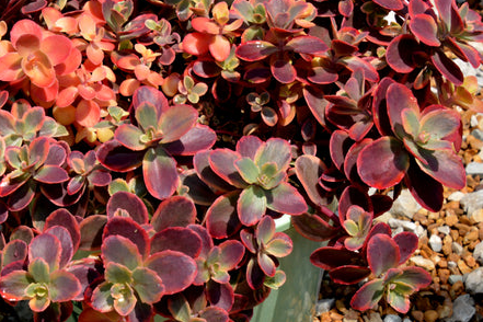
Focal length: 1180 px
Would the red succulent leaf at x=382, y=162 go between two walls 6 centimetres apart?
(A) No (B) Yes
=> B
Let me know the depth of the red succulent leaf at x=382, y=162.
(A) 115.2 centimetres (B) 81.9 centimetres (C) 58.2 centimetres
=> C
